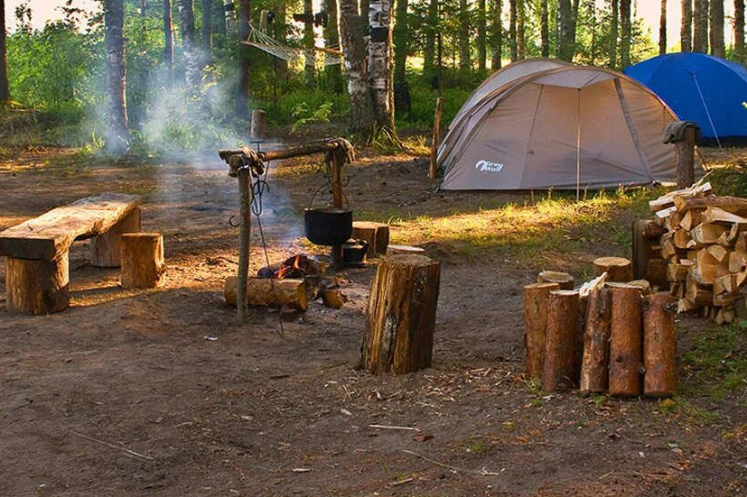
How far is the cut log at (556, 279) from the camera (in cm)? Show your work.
Edges: (537, 276), (574, 282)
Actual size ≈ 23.3 cm
Apparent size = √((574 − 537)² + (282 − 276)²) = 37 px
Focal length ≈ 840 px
Depth = focal length × actual size / apparent size = 840 × 23.3 / 37 = 529.0 cm
